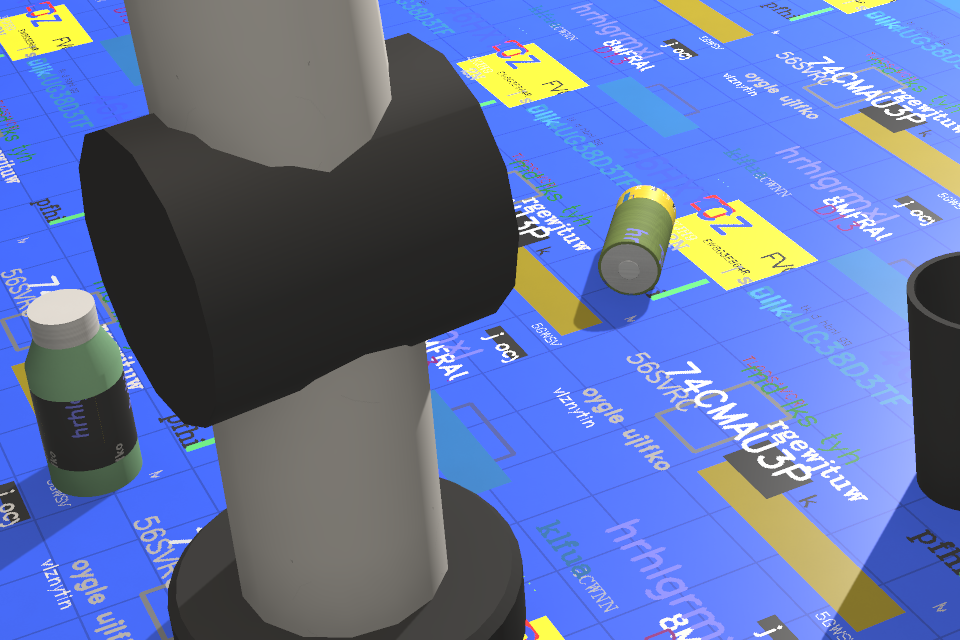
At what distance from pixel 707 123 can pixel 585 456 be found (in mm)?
341

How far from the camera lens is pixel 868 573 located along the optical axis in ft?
2.573

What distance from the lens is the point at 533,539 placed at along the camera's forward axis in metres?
0.818

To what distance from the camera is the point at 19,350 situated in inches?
38.41

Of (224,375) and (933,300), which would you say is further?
(933,300)

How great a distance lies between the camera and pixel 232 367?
2.021ft

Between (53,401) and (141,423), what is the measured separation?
81mm

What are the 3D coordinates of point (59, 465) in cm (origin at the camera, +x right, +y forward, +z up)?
(-19.3, 85.9, -6.7)

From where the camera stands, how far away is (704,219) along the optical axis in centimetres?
104.2

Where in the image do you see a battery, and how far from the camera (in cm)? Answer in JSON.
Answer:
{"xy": [637, 240], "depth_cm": 96.4}

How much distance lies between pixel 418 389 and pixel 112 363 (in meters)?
0.208

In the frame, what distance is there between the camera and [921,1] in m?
1.270

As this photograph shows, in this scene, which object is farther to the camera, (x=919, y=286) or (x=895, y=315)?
(x=895, y=315)

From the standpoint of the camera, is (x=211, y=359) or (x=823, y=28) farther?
(x=823, y=28)

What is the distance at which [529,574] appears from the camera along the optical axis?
0.798 metres

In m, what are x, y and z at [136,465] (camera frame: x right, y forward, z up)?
(-0.161, 0.875, -0.068)

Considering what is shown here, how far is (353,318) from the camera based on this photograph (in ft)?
2.081

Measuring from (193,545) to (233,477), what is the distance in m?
0.086
